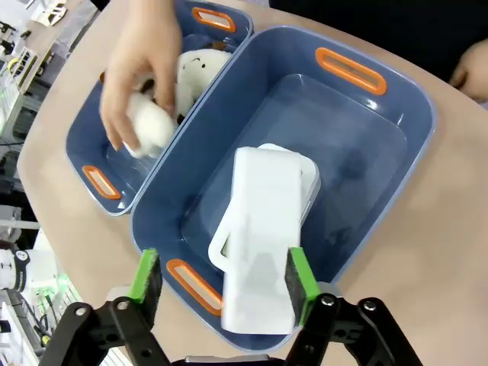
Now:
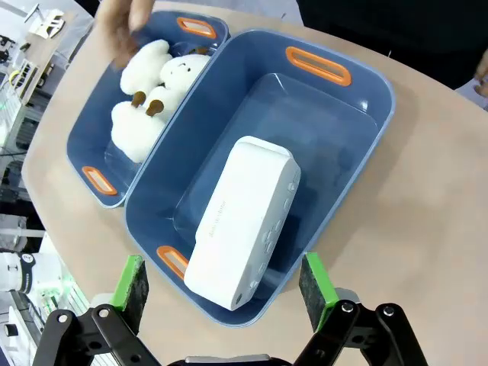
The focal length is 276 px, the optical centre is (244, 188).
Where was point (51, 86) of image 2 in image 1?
[51, 75]
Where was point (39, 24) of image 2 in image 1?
[41, 11]
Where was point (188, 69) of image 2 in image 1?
[203, 65]
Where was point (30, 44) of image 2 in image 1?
[30, 32]
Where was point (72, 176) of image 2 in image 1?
[71, 173]
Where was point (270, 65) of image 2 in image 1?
[295, 65]
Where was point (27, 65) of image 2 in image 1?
[27, 53]
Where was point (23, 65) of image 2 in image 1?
[22, 52]
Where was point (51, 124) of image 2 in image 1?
[50, 116]
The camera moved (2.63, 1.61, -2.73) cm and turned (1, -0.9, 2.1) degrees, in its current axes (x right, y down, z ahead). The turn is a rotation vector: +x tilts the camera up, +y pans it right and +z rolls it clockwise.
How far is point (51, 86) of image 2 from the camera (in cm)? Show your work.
Match in image 1: (51, 75)
Lens distortion: too large to triangulate
Depth ≈ 248.3 cm
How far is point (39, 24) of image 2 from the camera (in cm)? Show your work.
Match in image 1: (41, 11)
Lens distortion: too large to triangulate
Depth ≈ 148.5 cm
